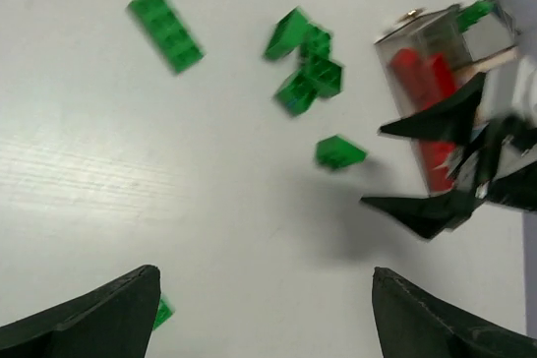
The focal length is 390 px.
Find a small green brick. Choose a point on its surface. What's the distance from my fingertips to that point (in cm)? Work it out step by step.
Where the fingertips would meet: at (263, 275), depth ≈ 14.9 cm
Small green brick: at (290, 30), depth ≈ 37.4 cm
Forward = object depth - fingertip depth = 37.4 - 14.9 = 22.5 cm
Right of the fingertips ≈ 1.8 cm
Down from the fingertips ≈ -21.3 cm
Total distance = sqrt(forward^2 + right^2 + down^2) = sqrt(22.5^2 + 1.8^2 + (-21.3)^2) = 31.0 cm
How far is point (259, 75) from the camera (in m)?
0.386
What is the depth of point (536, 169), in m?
0.311
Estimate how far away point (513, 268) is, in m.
0.667
